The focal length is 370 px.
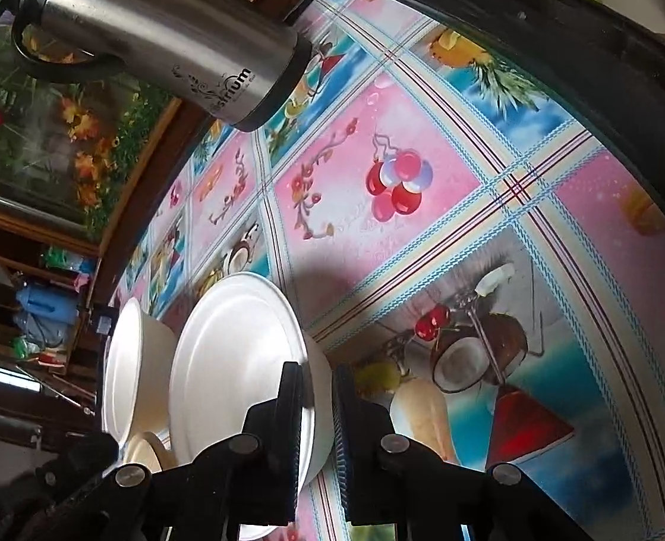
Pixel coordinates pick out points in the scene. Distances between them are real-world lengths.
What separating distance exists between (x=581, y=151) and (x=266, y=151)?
0.852 feet

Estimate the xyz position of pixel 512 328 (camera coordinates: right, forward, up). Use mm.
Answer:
(66, 121, -20)

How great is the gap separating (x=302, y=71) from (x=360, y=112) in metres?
0.13

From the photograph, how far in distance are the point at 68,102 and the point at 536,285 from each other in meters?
1.37

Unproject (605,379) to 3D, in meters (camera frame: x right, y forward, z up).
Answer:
(0.089, 0.090, -0.033)

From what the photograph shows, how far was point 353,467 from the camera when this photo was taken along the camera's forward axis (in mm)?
76

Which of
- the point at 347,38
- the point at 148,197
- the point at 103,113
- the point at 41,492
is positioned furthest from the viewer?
the point at 148,197

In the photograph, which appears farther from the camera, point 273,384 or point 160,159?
point 160,159

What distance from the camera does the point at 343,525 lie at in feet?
0.46

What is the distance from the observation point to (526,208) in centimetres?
12.9

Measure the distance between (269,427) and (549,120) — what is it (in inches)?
6.24

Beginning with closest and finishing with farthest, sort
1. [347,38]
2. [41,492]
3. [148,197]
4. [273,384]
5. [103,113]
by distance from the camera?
[41,492]
[273,384]
[347,38]
[103,113]
[148,197]

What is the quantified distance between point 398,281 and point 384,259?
1.5 centimetres

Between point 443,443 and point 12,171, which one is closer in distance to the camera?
point 443,443

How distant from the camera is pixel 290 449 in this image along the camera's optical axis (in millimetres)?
84

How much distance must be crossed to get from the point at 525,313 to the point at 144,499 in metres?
0.13

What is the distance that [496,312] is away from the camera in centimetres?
12.8

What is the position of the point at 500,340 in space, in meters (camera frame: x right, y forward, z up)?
(0.062, 0.123, -0.025)

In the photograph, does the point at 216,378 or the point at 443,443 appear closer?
the point at 443,443

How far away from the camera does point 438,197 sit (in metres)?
0.16

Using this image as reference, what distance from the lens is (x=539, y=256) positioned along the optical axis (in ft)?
0.40

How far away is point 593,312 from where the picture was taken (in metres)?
0.10

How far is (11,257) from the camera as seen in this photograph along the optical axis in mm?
1206
